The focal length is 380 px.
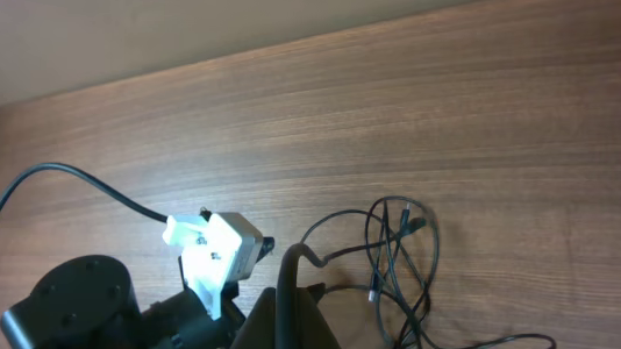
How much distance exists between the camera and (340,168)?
48.8 cm

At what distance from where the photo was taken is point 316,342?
2.59 inches

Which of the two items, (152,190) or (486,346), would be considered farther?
(152,190)

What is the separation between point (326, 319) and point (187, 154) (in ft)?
1.05

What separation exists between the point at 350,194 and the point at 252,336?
1.345ft

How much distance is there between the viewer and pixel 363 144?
48.9cm

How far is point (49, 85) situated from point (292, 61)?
53.4 centimetres

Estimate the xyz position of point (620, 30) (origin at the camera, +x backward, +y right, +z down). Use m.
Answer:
(-0.439, 0.347, -0.161)

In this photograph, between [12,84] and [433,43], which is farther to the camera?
[12,84]

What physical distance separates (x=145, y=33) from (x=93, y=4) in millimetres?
84

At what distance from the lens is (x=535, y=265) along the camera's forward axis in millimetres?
387

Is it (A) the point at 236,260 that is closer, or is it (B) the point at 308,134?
(A) the point at 236,260

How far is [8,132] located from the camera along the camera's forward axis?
757 millimetres

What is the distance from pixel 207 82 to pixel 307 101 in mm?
191

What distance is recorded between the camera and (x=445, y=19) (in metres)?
0.51

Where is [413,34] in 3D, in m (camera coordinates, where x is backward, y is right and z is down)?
(-0.523, 0.141, -0.193)

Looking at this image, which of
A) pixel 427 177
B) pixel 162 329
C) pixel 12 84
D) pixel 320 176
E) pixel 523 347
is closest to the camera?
pixel 162 329

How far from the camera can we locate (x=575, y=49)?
447mm

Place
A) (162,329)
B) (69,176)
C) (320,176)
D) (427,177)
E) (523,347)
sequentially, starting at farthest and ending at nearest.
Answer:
(69,176), (320,176), (427,177), (523,347), (162,329)

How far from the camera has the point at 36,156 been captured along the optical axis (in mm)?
698

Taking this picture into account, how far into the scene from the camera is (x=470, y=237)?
1.357 feet

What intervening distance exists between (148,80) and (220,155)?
0.24m

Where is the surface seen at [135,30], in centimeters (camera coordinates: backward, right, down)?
(-59.1, -28.6, -23.4)
